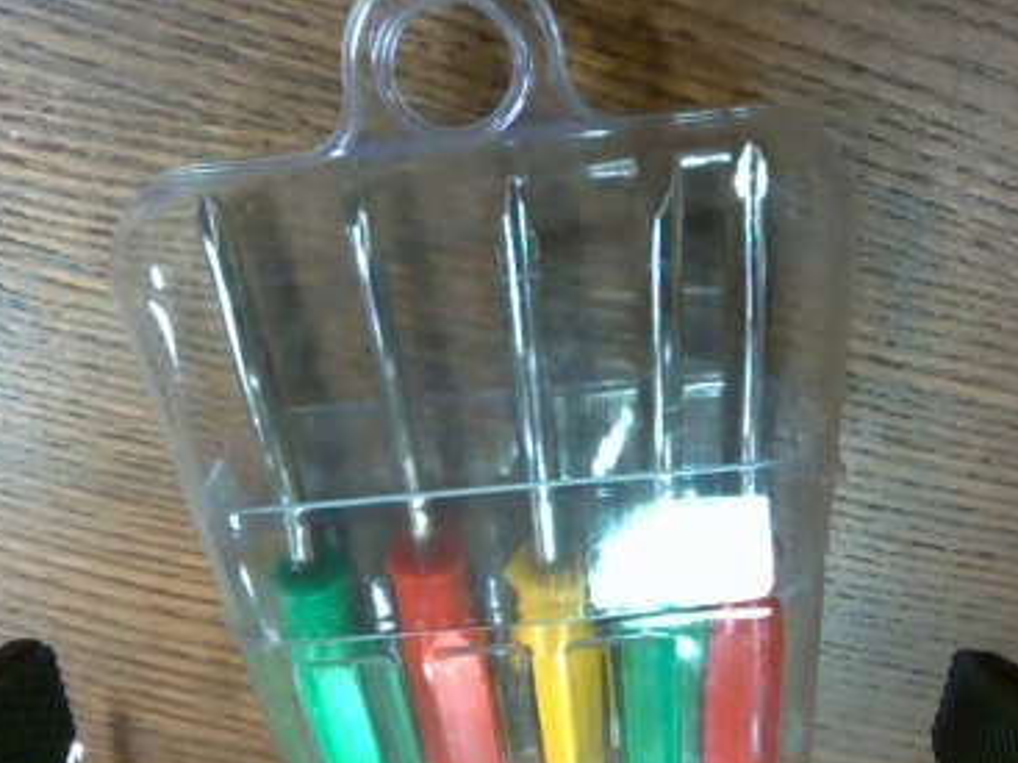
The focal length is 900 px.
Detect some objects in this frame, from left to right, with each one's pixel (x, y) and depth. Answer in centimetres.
- thin metal rod: [237, 312]; 11.0 cm
- thin metal rod: [359, 228]; 10.4 cm
- thin metal rod: [520, 242]; 10.4 cm
- thin metal rod: [667, 395]; 11.1 cm
- thin metal rod: [750, 167]; 10.0 cm

